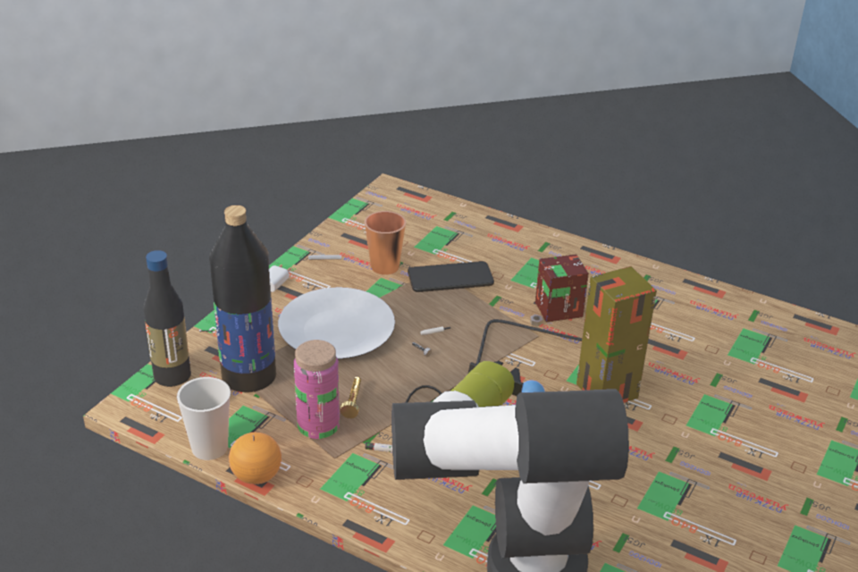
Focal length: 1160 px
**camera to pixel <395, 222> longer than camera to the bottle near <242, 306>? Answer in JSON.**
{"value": true}

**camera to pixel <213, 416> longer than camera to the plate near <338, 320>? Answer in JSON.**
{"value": false}

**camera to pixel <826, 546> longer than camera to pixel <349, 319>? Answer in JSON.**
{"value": false}

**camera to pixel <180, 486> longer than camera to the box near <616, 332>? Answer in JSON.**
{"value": true}

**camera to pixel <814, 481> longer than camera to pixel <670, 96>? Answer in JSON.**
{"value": false}

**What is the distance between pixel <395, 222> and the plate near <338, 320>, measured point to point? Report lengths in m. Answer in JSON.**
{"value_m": 0.23}

